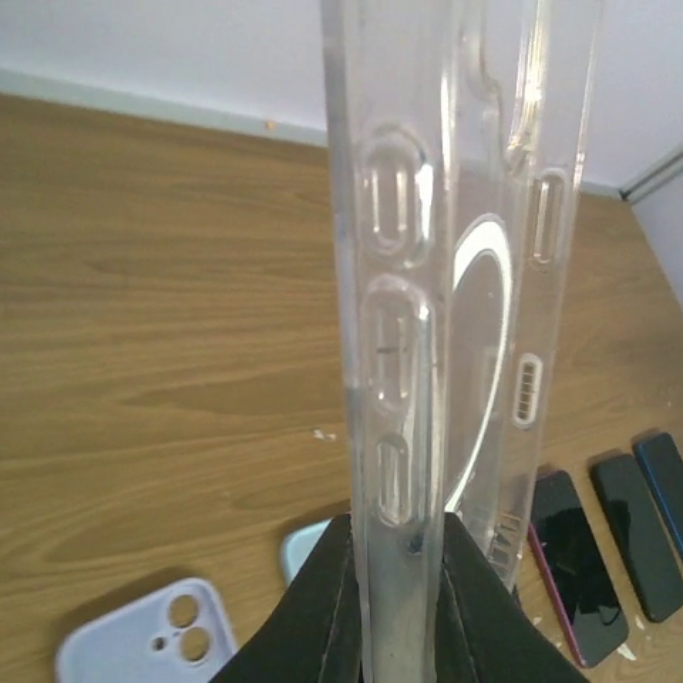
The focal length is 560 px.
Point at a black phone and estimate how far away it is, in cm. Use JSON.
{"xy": [626, 501], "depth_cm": 53.5}
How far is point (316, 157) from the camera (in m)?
0.497
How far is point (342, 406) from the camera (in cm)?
40.4
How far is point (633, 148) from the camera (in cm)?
76.8
